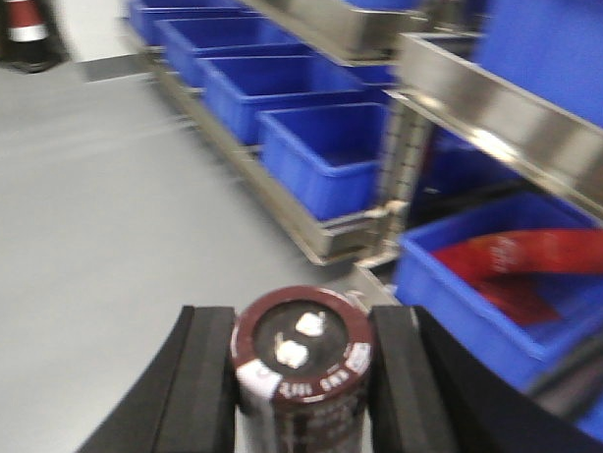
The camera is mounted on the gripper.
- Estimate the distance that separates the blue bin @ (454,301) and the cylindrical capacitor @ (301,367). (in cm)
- 92.5 cm
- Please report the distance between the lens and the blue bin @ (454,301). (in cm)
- 97.4 cm
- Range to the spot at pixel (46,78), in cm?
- 245.5 cm
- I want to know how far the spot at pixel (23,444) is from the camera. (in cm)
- 115.4 cm
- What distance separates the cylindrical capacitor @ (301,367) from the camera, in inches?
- 4.2 in
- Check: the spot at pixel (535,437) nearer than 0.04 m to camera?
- No
